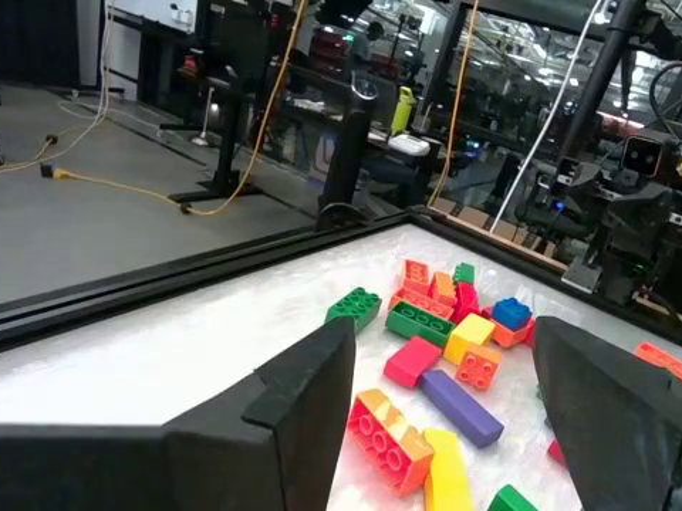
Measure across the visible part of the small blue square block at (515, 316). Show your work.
Physical size ≈ 3.9 cm
Edge pixels: (496, 303), (526, 324)
Apparent size = √((526 − 496)² + (324 − 303)²) = 37 px
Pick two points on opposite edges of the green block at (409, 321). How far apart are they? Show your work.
Physical size ≈ 6.1 cm
Edge pixels: (389, 312), (446, 338)
Apparent size = √((446 − 389)² + (338 − 312)²) = 63 px
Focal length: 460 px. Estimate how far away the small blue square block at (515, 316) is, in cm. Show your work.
Depth = focal length × physical size / apparent size = 460 × 3.9 / 37 = 48.5 cm
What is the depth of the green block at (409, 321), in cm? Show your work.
Depth = focal length × physical size / apparent size = 460 × 6.1 / 63 = 44.5 cm
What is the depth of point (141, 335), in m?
0.35
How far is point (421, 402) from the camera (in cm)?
37.4
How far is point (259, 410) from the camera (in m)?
0.06
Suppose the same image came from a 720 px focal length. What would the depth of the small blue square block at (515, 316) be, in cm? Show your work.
Depth = focal length × physical size / apparent size = 720 × 3.9 / 37 = 75.9 cm
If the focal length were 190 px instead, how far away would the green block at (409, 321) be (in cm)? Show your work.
Depth = focal length × physical size / apparent size = 190 × 6.1 / 63 = 18.4 cm
